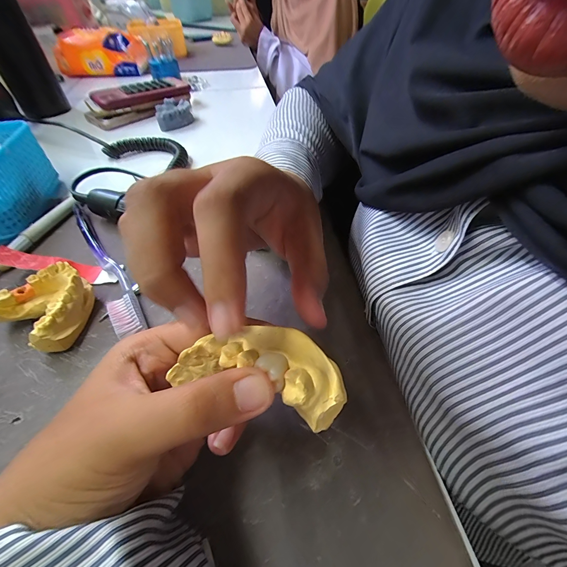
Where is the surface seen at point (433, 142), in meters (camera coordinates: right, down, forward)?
(0.074, -0.069, 0.141)

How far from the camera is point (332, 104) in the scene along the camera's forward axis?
0.275 meters

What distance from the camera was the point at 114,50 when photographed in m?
0.589

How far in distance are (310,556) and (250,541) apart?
0.090ft

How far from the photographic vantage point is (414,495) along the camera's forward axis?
14.0 cm

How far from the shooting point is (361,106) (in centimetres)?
24.9

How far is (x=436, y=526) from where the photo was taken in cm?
13.3

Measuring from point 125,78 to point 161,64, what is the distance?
9.1cm

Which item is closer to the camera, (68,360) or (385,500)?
(385,500)

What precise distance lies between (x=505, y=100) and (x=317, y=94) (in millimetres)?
221

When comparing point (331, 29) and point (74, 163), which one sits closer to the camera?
point (74, 163)

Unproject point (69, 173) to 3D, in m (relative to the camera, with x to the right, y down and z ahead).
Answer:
(-0.283, -0.146, 0.379)

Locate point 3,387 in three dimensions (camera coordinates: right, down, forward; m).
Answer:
(-0.173, 0.064, 0.177)

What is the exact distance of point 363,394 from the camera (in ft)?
0.560

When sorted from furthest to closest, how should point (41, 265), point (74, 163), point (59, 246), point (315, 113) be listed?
1. point (74, 163)
2. point (315, 113)
3. point (59, 246)
4. point (41, 265)

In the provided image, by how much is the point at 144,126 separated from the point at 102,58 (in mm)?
285

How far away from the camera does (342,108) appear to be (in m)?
0.263

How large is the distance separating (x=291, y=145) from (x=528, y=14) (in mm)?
171

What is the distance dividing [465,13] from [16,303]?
32.3 cm

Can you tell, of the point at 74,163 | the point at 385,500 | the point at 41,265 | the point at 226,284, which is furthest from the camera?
the point at 74,163

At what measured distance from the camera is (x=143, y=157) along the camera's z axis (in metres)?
0.390

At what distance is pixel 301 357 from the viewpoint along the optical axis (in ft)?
0.338

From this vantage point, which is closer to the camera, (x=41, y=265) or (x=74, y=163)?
(x=41, y=265)
